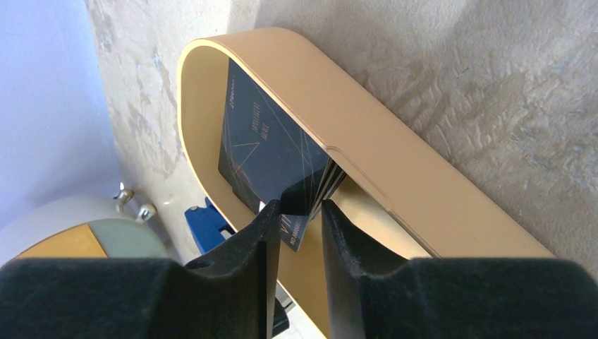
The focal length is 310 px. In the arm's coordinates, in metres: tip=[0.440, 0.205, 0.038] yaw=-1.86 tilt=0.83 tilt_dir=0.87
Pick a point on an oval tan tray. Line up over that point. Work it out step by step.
Oval tan tray: pixel (453, 220)
Where the gripper would land: (301, 205)
Gap right in the picture ~ 0.066 m
Gap up in the picture ~ 0.033 m (measured in the arm's xy plane; from this camera angle, the point appears below the landing spot)
Picture right, in the arm's axes = (cos(yaw), sin(yaw)) = (cos(-1.86), sin(-1.86)) = (-0.285, -0.958)
Picture up, in the arm's axes = (-sin(yaw), cos(yaw)) = (0.958, -0.285)
Move = gap right * picture right + gap up * picture up = 0.066 * (-0.285, -0.958) + 0.033 * (0.958, -0.285) = (0.013, -0.073) m
Goal = tip + move = (0.440, 0.205) + (0.013, -0.073) = (0.453, 0.132) m
Distance to move = sqrt(0.013**2 + (-0.073)**2) = 0.074 m
Lined up already (within 0.02 m)? 0.074 >= 0.02, so no
